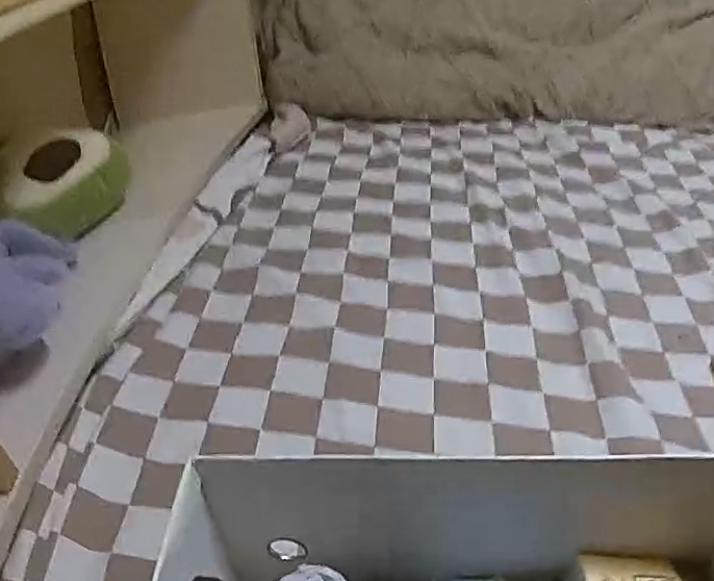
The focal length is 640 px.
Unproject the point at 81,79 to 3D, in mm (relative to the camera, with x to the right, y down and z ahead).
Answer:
(-426, -325, 870)

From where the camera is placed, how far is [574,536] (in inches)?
10.82

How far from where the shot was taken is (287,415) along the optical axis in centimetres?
44.4

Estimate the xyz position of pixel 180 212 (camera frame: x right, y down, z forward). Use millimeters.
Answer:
(-190, -86, 666)

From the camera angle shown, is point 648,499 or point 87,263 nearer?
point 648,499

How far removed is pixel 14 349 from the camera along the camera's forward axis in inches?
17.72

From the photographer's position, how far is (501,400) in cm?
44.5

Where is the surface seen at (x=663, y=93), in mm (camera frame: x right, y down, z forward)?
(431, -309, 839)

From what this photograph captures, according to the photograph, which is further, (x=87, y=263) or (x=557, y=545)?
(x=87, y=263)

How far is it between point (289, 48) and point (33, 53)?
1.214 feet

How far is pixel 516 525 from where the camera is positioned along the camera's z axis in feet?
0.895

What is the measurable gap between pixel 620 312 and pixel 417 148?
0.380 meters

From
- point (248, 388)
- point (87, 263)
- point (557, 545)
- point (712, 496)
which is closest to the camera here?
point (712, 496)

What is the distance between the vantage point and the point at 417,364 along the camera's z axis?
1.575ft

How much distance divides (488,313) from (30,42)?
695 mm

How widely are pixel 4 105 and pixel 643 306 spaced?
0.765 metres

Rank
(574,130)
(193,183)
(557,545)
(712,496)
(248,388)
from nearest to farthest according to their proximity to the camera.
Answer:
(712,496) < (557,545) < (248,388) < (193,183) < (574,130)

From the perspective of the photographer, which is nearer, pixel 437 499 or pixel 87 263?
pixel 437 499

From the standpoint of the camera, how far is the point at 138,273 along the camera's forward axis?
577mm

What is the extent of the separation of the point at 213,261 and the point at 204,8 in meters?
0.458

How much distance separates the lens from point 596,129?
2.767 ft

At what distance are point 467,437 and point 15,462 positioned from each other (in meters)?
0.321

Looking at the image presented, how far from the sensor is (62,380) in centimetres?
46.0
